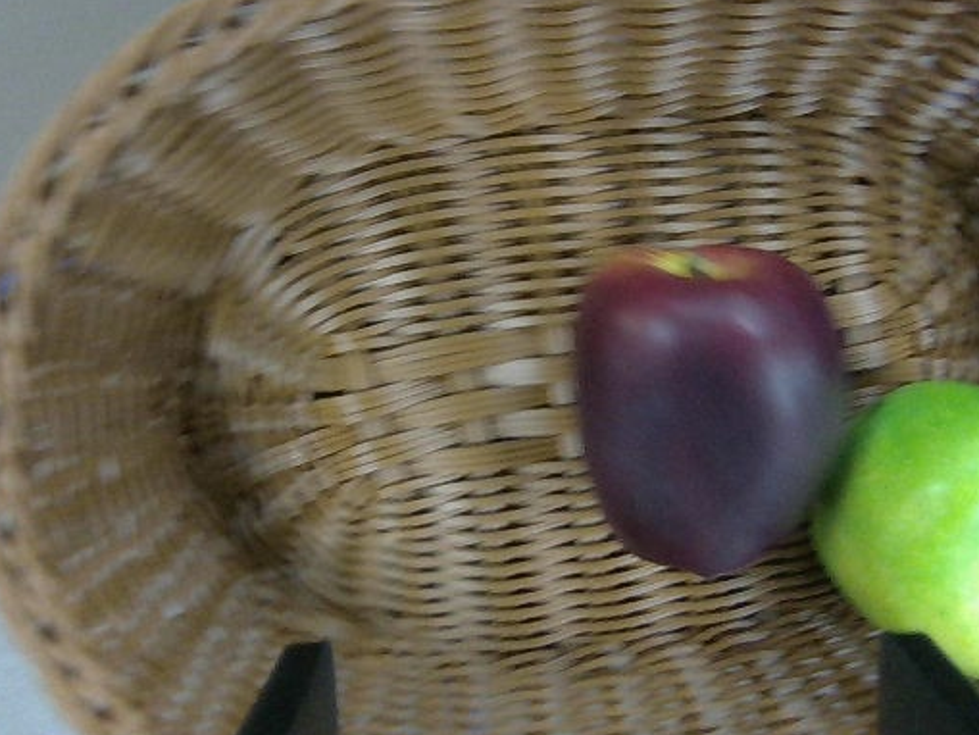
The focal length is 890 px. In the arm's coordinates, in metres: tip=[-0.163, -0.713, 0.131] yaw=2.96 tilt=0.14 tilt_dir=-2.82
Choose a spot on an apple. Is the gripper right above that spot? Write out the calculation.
Apple: at (743, 383)
Going straight down, the gripper lands at: (527, 505)
Gap right in the image ≈ 0.049 m
Gap up in the image ≈ 0.041 m
Image right, in the arm's axes = (cos(yaw), sin(yaw)) = (cos(2.96), sin(2.96)) = (-0.984, 0.181)
Image up, in the arm's axes = (-sin(yaw), cos(yaw)) = (-0.181, -0.984)
Move = gap right × image right + gap up × image up = 0.049 × (-0.984, 0.181) + 0.041 × (-0.181, -0.984) = (-0.056, -0.031) m
New position = tip + move = (-0.163, -0.713) + (-0.056, -0.031) = (-0.219, -0.744) m
Distance to move = √((-0.056)² + (-0.031)²) = 0.064 m
Lined up (within 0.02 m)? 0.064 ≥ 0.02, so no
